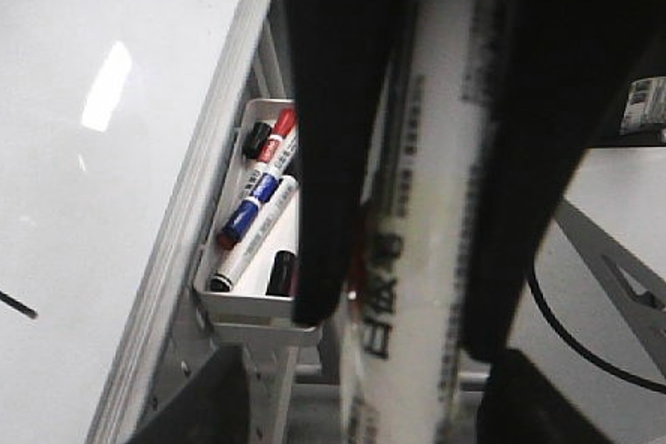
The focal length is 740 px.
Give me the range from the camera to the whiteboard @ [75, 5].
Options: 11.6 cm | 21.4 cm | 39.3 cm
39.3 cm
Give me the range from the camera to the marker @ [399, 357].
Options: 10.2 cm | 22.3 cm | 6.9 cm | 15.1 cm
10.2 cm
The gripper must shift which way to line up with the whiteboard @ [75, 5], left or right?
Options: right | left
left
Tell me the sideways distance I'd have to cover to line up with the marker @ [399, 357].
right: 0.5 cm
